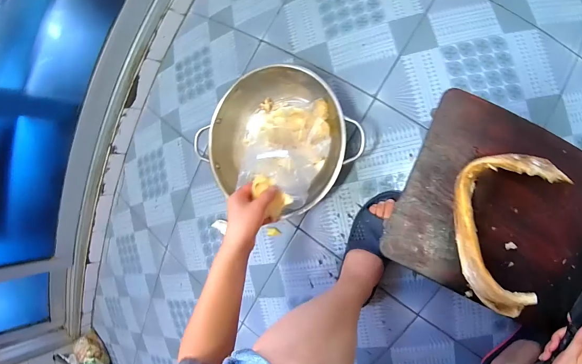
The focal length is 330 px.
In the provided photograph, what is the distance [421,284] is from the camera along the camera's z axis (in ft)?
1.876

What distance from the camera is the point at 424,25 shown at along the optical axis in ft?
1.794

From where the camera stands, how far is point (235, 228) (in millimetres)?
468

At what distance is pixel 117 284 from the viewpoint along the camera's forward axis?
40.36 inches

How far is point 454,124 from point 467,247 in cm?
16.4

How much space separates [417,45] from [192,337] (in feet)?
2.075

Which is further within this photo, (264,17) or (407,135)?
(264,17)

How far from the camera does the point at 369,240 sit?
564mm

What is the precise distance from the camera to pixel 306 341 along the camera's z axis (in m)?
0.292

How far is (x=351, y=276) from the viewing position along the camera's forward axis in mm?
488

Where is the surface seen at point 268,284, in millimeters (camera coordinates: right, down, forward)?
(-53, 233, 720)

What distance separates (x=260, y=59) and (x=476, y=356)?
802mm

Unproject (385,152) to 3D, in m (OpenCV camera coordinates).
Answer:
(0.179, -0.057, 0.600)

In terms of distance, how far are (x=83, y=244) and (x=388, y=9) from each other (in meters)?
1.165

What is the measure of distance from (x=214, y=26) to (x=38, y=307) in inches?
51.00

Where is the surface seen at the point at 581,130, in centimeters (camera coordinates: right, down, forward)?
(53.1, -10.7, 41.6)

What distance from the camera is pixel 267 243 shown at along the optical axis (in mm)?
717

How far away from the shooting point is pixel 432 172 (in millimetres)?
404

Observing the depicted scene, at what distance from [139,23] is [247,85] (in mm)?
411
